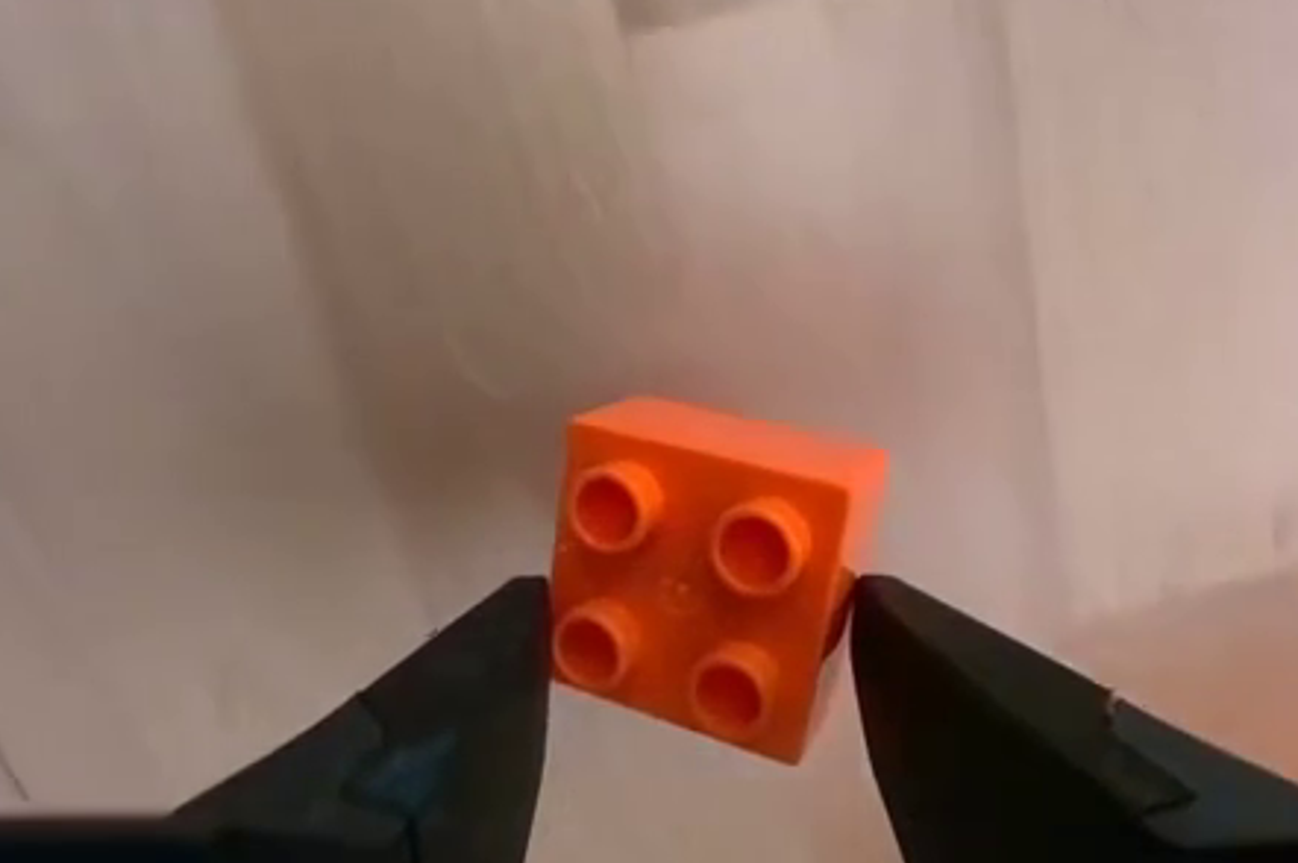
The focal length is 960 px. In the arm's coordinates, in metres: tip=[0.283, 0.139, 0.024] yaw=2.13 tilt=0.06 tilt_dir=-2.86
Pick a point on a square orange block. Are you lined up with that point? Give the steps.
Square orange block: at (709, 570)
Going straight down, the gripper lands at: (715, 624)
Offset right in the picture ≈ -0.002 m
Offset up in the picture ≈ 0.010 m
Picture right, in the arm's axes = (cos(yaw), sin(yaw)) = (cos(2.13), sin(2.13)) = (-0.531, 0.848)
Picture up, in the arm's axes = (-sin(yaw), cos(yaw)) = (-0.848, -0.531)
Move = offset right * picture right + offset up * picture up = -0.002 * (-0.531, 0.848) + 0.010 * (-0.848, -0.531) = (-0.007, -0.007) m
Target = tip + move = (0.283, 0.139) + (-0.007, -0.007) = (0.276, 0.132) m
Distance to move = sqrt((-0.007)^2 + (-0.007)^2) = 0.010 m
Lined up (within 0.02 m)? 0.010 < 0.02, so yes
